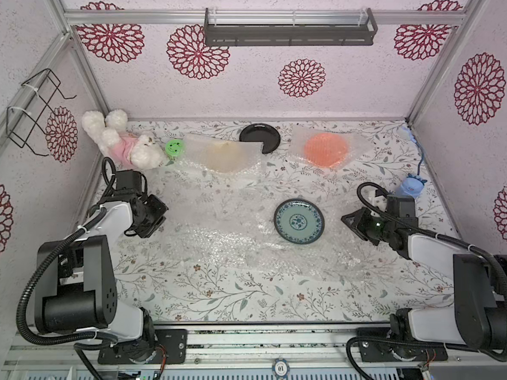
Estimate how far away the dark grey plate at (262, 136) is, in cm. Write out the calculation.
Edges: (245, 128), (280, 145)
True size ≈ 14.3 cm
Size in the image = sqrt((280 - 245)^2 + (145 - 128)^2) = 39 px
Focal length ≈ 320 px
Depth = focal length * true size / size in the image = 320 * 14.3 / 39 = 117.3 cm
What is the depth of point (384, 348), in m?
0.75
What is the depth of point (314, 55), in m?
1.07
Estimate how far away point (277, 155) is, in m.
1.13
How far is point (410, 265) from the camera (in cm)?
88.4
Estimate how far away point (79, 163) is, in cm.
103.4
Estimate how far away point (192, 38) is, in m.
1.01
